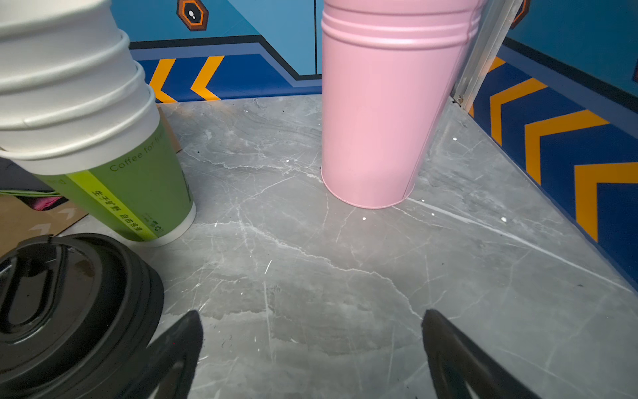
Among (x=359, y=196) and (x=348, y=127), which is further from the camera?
(x=359, y=196)

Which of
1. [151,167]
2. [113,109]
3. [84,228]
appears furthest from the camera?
[84,228]

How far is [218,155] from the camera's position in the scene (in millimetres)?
289

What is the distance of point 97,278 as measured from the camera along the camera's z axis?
129 millimetres

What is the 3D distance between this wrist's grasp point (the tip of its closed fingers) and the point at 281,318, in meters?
0.081

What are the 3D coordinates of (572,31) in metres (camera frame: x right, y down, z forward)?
(0.300, -0.174, 0.257)

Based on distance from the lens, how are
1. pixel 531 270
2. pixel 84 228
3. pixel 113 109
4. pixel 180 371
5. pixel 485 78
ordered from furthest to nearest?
pixel 485 78 > pixel 84 228 > pixel 531 270 > pixel 113 109 > pixel 180 371

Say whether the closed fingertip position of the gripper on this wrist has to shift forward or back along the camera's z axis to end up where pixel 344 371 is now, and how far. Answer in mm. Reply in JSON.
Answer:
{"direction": "forward", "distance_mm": 48}

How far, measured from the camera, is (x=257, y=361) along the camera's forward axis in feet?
0.484

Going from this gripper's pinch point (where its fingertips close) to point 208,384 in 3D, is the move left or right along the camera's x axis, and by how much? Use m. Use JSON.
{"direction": "left", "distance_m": 0.063}

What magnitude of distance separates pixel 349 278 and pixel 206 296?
11.3 cm

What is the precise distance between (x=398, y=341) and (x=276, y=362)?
0.272 feet

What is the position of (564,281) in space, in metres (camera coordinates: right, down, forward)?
(0.198, 0.064, 0.175)

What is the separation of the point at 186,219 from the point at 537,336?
28.6 cm

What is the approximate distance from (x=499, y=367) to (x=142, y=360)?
0.104 metres

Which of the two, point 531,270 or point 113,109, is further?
point 531,270

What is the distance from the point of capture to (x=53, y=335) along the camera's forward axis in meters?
0.114

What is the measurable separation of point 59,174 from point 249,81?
0.340 m

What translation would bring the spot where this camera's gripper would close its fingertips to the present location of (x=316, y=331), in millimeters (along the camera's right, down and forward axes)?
(5, 41, 64)

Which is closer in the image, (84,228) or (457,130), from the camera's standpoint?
(84,228)

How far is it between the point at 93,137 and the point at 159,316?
0.401ft

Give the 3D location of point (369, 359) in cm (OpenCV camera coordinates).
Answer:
(3.8, 10.2, 14.6)

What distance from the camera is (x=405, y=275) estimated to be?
0.182 meters

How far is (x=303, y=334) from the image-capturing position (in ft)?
0.515

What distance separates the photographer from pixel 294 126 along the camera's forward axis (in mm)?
329

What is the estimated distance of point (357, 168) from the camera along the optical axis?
0.201 metres

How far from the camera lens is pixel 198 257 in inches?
7.75
